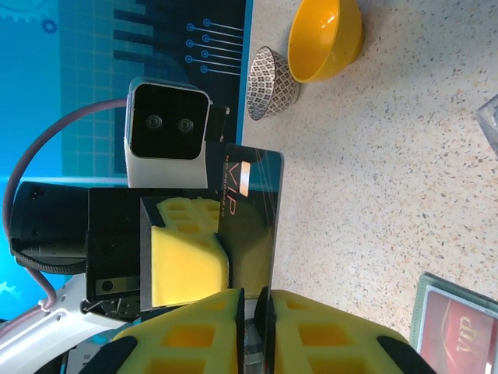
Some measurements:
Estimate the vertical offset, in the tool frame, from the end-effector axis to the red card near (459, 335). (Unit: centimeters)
Down by 13.8 cm.
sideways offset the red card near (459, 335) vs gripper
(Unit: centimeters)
Right by 16.5 cm.
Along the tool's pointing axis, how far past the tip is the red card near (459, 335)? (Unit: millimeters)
97 mm.
